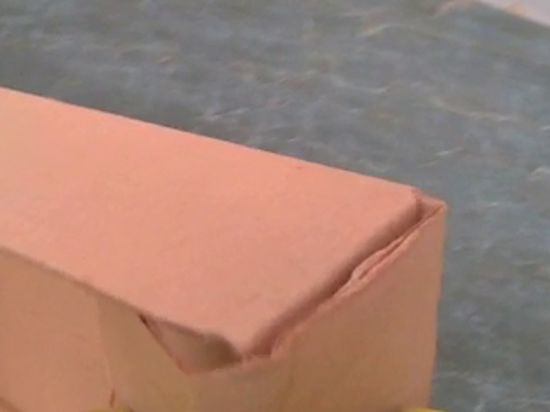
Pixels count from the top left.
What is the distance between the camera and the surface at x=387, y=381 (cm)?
8.9 cm
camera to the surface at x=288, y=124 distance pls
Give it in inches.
14.0 in
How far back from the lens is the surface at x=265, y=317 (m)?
0.071 m
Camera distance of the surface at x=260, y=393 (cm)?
7.0 cm
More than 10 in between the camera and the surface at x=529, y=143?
Yes
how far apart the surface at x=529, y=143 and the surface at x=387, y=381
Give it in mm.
315 mm
